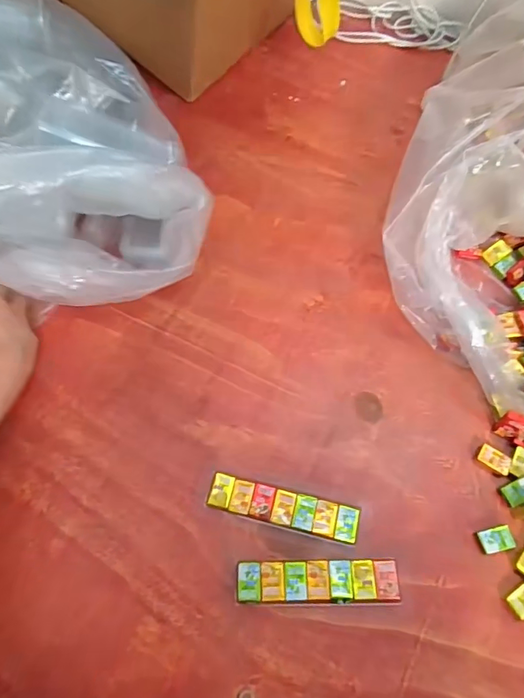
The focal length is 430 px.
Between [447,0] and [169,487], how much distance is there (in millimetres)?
737

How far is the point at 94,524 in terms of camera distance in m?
0.344

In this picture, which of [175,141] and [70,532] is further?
[175,141]

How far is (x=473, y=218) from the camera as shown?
437mm

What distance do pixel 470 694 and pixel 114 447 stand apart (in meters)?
0.322

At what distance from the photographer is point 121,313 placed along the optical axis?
1.398 ft

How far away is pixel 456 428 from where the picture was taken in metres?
0.377

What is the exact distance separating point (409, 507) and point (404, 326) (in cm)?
16.6

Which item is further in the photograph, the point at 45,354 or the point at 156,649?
the point at 45,354

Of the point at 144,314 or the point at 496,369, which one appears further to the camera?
the point at 144,314

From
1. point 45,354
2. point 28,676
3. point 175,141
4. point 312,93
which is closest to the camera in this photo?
point 28,676

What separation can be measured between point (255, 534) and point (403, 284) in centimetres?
25.1

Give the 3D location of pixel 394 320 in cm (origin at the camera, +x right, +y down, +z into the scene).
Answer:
(13.0, -2.8, 41.9)

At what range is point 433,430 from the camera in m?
0.378

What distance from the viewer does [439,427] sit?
0.379 meters

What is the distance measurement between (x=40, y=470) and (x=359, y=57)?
0.647 meters

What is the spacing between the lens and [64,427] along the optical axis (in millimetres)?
377

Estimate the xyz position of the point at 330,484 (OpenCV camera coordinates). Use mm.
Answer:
(58, 113, 356)

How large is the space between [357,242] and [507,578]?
33.4 centimetres

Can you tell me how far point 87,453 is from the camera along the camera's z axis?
368mm

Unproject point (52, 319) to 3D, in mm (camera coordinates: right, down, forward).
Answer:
(-207, -29, 422)

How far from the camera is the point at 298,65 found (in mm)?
594

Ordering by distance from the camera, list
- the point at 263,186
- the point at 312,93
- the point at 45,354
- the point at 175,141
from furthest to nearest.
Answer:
the point at 312,93 > the point at 263,186 > the point at 175,141 > the point at 45,354
